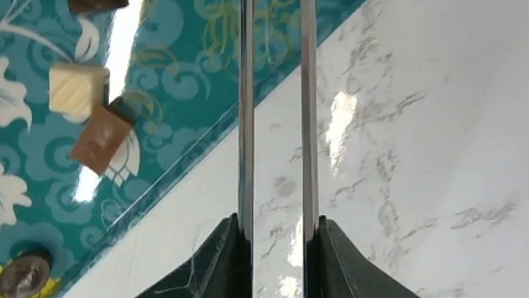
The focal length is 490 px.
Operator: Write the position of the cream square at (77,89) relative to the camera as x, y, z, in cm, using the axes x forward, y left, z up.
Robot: (25.6, 11.0, 3.8)
